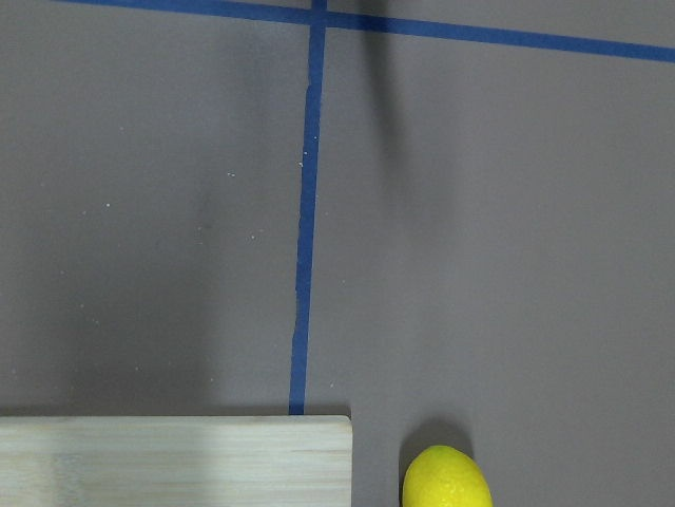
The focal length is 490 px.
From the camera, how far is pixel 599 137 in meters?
0.336

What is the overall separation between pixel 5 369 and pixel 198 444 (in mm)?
128

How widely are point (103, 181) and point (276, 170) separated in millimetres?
107

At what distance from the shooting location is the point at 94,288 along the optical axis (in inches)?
11.99

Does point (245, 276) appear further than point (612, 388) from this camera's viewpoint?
No

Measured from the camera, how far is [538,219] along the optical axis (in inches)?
13.09

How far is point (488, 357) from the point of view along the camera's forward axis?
0.331 metres

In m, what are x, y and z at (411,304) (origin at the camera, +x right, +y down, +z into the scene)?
(0.049, 0.035, 0.325)

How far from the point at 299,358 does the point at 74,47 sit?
240 millimetres

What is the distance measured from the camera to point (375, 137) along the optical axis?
0.320 meters

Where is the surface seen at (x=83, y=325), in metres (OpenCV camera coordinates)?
(-0.159, 0.046, 0.304)

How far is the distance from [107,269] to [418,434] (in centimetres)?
22.8

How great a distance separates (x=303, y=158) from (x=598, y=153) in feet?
0.666

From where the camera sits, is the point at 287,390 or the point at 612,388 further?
the point at 612,388

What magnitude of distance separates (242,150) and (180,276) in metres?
0.089

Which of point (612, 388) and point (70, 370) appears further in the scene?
point (612, 388)

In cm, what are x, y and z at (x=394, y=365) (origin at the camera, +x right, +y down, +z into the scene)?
(3.7, 7.6, 32.4)

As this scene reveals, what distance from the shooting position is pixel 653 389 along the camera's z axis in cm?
34.3

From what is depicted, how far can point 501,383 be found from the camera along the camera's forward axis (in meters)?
0.332

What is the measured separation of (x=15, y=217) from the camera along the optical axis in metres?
0.299

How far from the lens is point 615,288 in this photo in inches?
13.35
